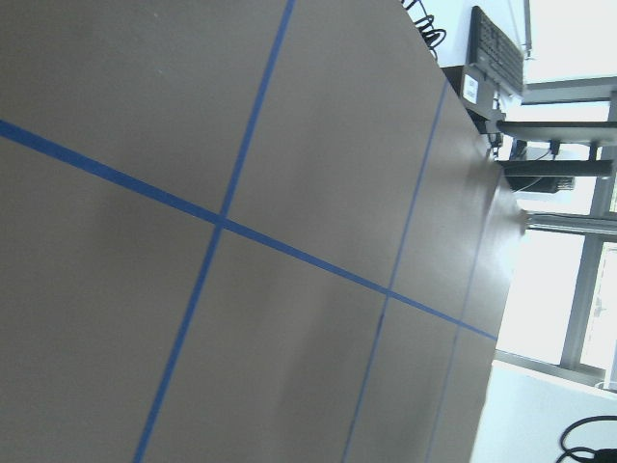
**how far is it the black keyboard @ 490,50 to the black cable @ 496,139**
The actual distance between the black keyboard @ 490,50 and the black cable @ 496,139 is close to 23.2 cm.

